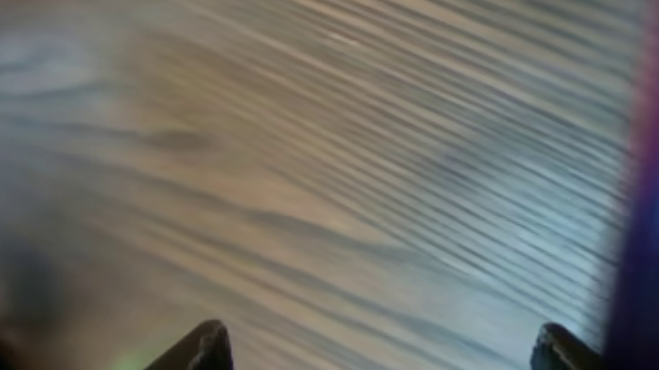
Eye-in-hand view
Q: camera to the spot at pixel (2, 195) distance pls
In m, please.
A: It's 0.287 m away.
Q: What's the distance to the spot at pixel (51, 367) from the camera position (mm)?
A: Estimated at 324 mm.
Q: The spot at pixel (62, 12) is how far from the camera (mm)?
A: 212 mm or so.
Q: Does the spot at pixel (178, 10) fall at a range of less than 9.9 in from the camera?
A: Yep
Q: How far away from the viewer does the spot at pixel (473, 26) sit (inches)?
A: It's roughly 5.1 in from the lens.
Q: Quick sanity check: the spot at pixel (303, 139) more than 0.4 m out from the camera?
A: Nope
